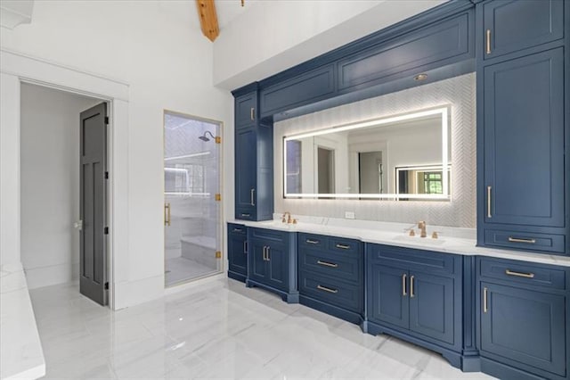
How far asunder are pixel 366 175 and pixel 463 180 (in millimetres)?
1044

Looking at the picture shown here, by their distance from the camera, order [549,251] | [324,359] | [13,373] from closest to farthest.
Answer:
[13,373] < [549,251] < [324,359]

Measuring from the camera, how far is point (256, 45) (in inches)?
147

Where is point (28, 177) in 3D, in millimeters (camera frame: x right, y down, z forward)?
(-3639, -183, 4125)

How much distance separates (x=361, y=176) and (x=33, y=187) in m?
4.57

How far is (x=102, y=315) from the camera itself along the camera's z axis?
129 inches

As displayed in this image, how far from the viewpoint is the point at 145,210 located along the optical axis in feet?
12.2

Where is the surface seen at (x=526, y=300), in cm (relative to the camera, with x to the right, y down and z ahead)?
(169, 77, 204)

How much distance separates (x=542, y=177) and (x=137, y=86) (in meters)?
4.18

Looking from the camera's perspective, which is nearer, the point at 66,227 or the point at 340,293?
the point at 340,293

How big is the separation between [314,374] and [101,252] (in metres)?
2.91

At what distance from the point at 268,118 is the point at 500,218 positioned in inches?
121

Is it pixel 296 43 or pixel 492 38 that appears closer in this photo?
pixel 492 38

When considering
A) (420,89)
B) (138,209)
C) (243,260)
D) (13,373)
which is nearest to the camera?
(13,373)

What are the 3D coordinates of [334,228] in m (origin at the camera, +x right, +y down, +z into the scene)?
(0.60, 0.47, 3.51)

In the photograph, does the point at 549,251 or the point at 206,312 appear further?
the point at 206,312

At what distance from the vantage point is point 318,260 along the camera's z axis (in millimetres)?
3359

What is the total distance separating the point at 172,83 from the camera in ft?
13.1

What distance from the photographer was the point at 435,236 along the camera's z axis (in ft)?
8.97

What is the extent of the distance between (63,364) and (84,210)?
85.8 inches

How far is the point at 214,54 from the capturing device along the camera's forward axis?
14.6ft

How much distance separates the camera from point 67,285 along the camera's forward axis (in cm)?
429

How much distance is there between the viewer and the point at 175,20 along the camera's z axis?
13.1ft
